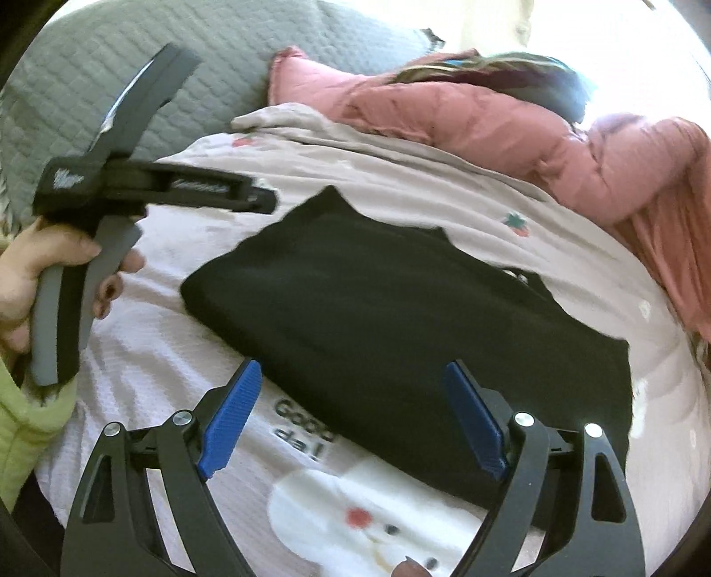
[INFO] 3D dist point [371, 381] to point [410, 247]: 0.16 m
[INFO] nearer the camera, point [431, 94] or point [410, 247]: Point [410, 247]
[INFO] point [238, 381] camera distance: 0.09 m
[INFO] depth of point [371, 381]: 0.16 m
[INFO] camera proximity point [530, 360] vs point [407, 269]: Point [530, 360]
